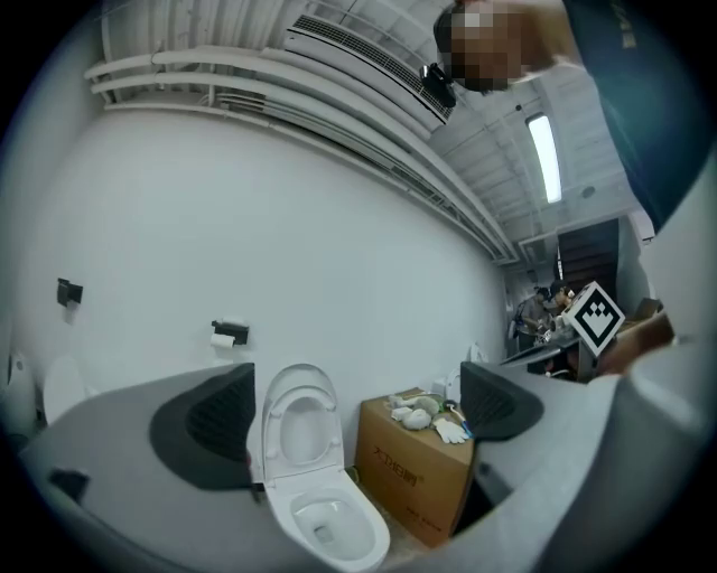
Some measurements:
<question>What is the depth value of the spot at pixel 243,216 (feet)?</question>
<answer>That's 2.7 feet.</answer>
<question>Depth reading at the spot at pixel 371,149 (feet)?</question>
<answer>Looks like 4.0 feet.</answer>
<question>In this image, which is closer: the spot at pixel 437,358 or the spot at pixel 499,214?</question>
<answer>It's the spot at pixel 437,358.</answer>
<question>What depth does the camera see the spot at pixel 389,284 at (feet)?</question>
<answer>Depth: 4.2 feet.</answer>
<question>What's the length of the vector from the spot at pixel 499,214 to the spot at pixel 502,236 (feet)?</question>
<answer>Close to 1.1 feet.</answer>
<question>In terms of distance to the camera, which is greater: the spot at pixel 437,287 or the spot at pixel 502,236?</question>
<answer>The more distant is the spot at pixel 502,236.</answer>
